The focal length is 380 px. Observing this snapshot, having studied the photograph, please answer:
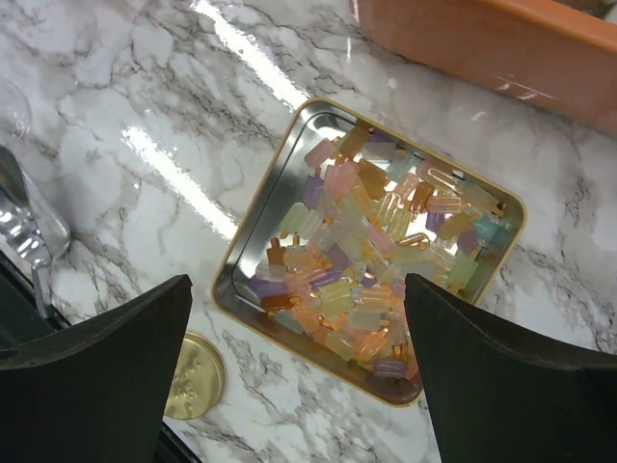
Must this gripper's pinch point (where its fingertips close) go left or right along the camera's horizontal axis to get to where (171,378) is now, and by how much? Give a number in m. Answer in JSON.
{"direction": "left", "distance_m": 0.042}

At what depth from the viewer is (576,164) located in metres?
0.305

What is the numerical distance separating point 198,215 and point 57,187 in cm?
14.6

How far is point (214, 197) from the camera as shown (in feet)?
1.134

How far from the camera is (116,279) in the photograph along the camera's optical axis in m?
0.366

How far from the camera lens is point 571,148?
30.5 cm

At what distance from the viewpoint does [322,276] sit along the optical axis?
1.070ft

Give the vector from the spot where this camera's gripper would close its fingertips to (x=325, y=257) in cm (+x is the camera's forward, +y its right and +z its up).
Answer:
(17.7, 1.8, -0.1)

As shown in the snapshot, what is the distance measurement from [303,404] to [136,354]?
28.6 centimetres

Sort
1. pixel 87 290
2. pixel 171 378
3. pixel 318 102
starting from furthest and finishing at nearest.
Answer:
1. pixel 87 290
2. pixel 318 102
3. pixel 171 378

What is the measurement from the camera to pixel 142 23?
0.338 meters

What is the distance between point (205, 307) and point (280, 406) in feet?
0.387

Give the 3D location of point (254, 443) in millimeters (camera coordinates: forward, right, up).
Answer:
(366, -56, -204)

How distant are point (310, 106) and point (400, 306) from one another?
0.184m

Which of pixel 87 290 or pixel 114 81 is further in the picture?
pixel 87 290

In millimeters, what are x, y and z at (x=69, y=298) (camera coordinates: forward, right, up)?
(375, -241, -65)

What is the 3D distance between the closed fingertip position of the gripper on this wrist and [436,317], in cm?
5.8

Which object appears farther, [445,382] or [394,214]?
[394,214]

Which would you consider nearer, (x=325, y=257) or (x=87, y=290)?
(x=325, y=257)

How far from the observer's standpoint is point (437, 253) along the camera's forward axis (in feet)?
1.036

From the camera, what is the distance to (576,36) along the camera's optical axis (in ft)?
0.493

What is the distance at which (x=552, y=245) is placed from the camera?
314 millimetres

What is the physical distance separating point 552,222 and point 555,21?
20.8 centimetres

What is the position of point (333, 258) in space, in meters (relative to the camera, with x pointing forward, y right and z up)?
(0.324, 0.019, -0.021)

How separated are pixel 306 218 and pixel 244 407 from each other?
0.194m

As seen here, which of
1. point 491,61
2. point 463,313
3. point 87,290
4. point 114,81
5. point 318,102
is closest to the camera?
point 463,313

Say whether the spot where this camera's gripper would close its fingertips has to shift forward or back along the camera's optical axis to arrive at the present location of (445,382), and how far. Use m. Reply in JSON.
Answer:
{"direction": "back", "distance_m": 0.045}
